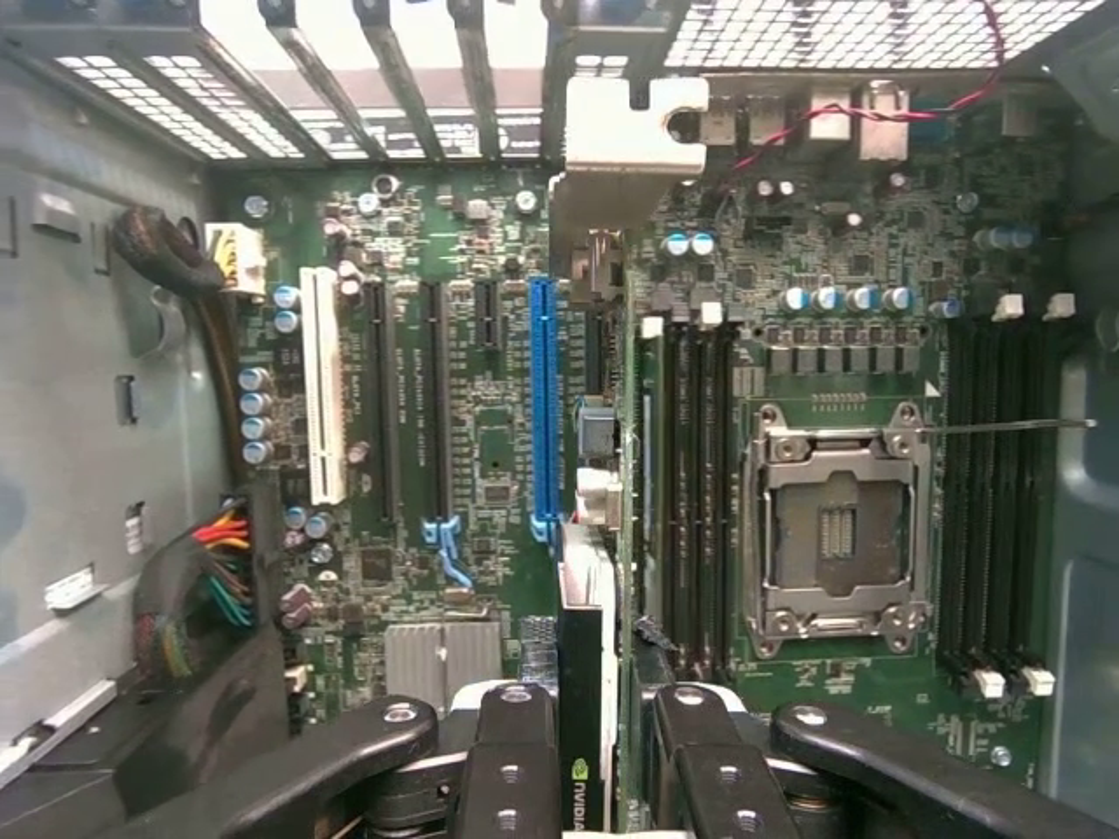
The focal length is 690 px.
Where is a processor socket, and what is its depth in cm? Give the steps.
Position in the image: (836, 523)
Opposite edges: (835, 430), (840, 636)
Size in the image = sqrt((840 - 835)^2 + (636 - 430)^2) = 206 px
Real size: about 8.3 cm
Distance from the camera = focal length * real size / size in the image = 690 * 8.3 / 206 = 27.8 cm
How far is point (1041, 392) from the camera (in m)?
0.271
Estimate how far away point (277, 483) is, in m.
0.261
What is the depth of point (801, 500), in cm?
27.0
